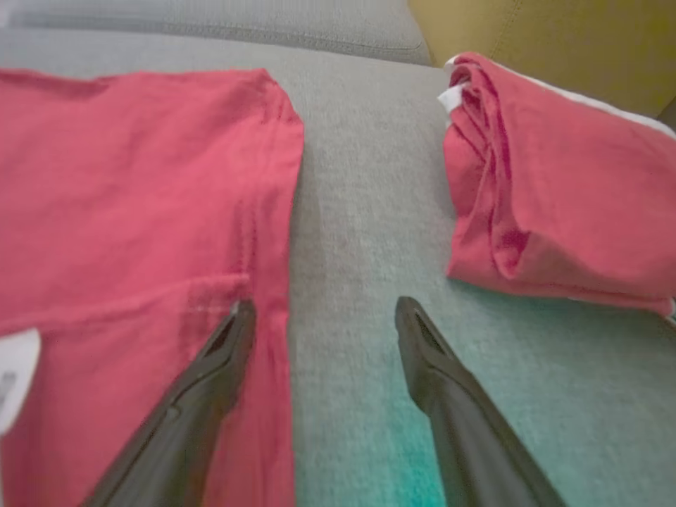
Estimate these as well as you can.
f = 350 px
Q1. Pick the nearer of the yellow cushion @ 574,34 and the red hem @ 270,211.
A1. The red hem

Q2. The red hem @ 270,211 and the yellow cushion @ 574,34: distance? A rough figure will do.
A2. About 48 centimetres

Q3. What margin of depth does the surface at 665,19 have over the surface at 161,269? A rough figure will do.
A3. About 29 centimetres

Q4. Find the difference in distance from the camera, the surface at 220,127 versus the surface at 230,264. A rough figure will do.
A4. About 5 centimetres

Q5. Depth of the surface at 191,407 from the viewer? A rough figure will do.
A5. About 7 centimetres

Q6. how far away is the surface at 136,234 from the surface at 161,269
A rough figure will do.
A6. About 2 centimetres

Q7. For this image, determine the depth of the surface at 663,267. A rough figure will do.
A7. About 11 centimetres

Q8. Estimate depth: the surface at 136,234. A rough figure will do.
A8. About 11 centimetres

